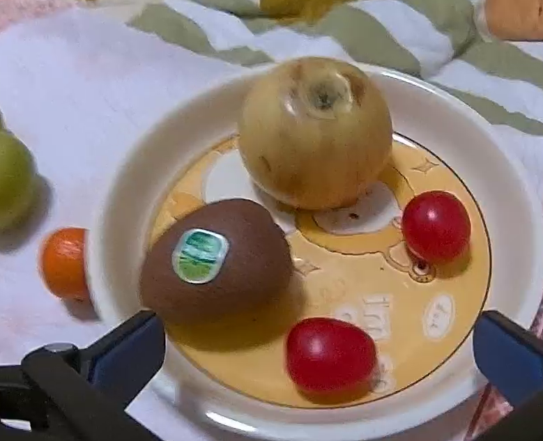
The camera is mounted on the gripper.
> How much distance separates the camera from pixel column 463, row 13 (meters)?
0.627 metres
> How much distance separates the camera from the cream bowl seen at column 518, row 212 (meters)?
0.218 metres
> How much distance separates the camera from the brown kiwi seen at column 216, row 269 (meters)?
0.189 metres
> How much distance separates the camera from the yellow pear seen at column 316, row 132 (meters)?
0.215 metres
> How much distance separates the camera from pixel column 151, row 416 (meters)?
0.203 metres
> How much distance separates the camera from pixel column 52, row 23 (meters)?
0.411 metres
